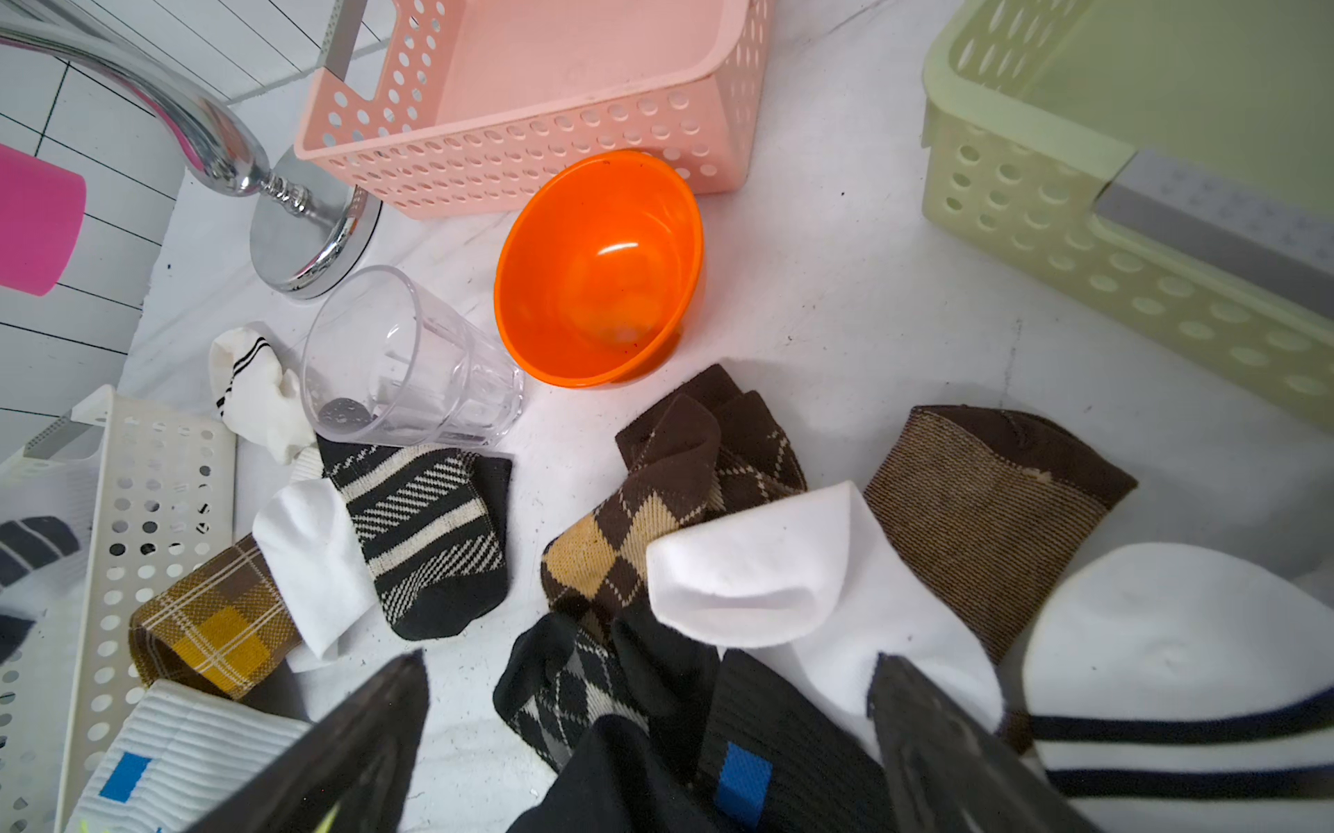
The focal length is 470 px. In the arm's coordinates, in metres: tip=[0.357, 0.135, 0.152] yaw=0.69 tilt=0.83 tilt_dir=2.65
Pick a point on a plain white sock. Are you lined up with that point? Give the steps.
Plain white sock: at (787, 577)
Going straight down, the gripper lands at: (730, 635)
Error right in the picture: about 0.019 m
Error up in the picture: about 0.018 m
Picture right, in the arm's axes = (cos(yaw), sin(yaw)) = (cos(0.69), sin(0.69)) = (0.771, 0.637)
Picture up, in the arm's axes = (-sin(yaw), cos(yaw)) = (-0.637, 0.771)
Move = error right * picture right + error up * picture up = 0.019 * (0.771, 0.637) + 0.018 * (-0.637, 0.771) = (0.003, 0.026) m
Goal = tip + move = (0.357, 0.135) + (0.003, 0.026) = (0.360, 0.161) m
Distance to move = sqrt(0.003^2 + 0.026^2) = 0.026 m
Lined up (within 0.02 m)? 0.026 >= 0.02, so no
